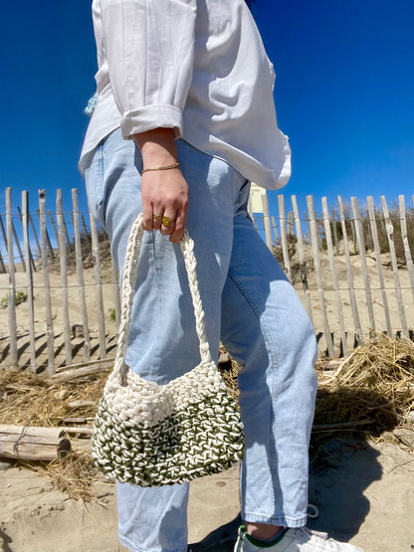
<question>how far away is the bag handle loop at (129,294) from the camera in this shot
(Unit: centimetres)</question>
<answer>That's 102.0 cm.</answer>
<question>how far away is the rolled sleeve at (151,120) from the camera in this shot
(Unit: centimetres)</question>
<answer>That's 96.7 cm.</answer>
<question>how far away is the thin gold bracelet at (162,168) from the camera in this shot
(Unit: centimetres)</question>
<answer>That's 99.5 cm.</answer>
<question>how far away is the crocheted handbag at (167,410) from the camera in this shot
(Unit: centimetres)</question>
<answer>That's 100.5 cm.</answer>
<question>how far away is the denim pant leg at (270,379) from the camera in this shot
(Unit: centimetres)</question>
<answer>That's 116.6 cm.</answer>
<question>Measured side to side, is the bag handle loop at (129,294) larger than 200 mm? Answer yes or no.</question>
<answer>No</answer>
